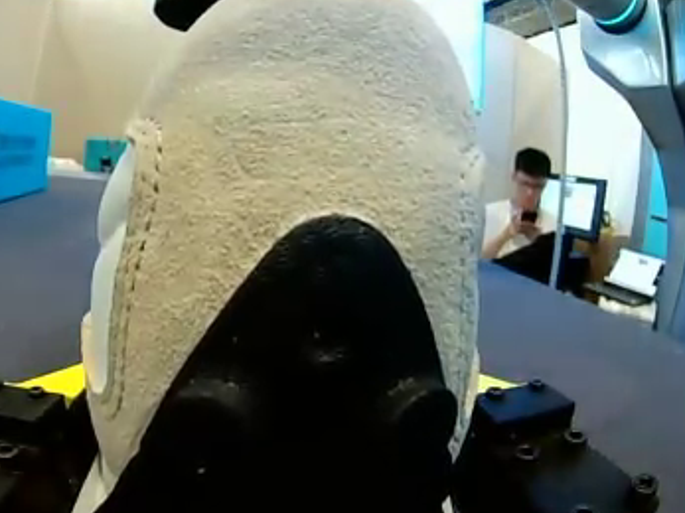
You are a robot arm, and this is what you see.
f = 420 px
The camera is separated from point (x=526, y=97) by 96.7 in.
Looking through the camera, point (x=151, y=285) is about 2.5 in away.
Given point (x=585, y=36) and point (x=56, y=298), the farther one from the lens is point (x=585, y=36).
